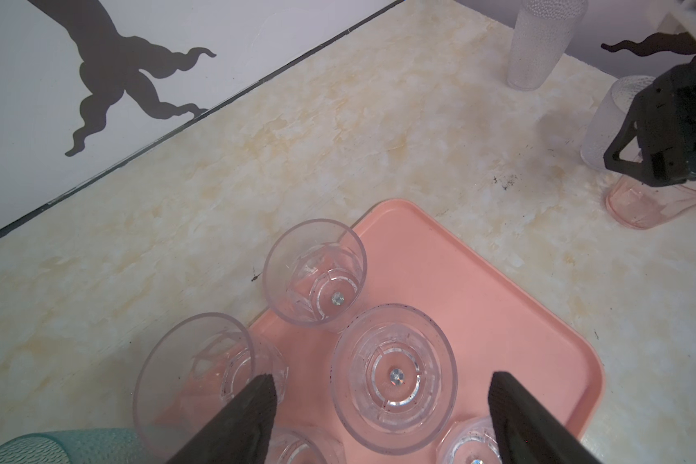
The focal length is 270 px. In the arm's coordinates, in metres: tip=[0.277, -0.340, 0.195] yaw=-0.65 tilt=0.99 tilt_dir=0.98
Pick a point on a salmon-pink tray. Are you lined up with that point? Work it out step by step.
Salmon-pink tray: pixel (513, 324)
Spot straight below the gripper: (394, 397)
Offset right in the picture ≈ 0.119 m
Offset up in the picture ≈ 0.059 m
Picture right, in the arm's axes = (cos(yaw), sin(yaw)) = (cos(-0.65), sin(-0.65)) = (0.796, -0.605)
Picture up, in the arm's axes = (-sin(yaw), cos(yaw)) = (0.605, 0.796)
Move = offset right · picture right + offset up · picture up = 0.119 · (0.796, -0.605) + 0.059 · (0.605, 0.796) = (0.130, -0.025) m
New position = tip + move = (0.277, -0.340) + (0.130, -0.025) = (0.407, -0.365) m
Length of the move = √(0.130² + (-0.025)²) = 0.132 m
Lined up (within 0.02 m)? 0.132 ≥ 0.02, so no
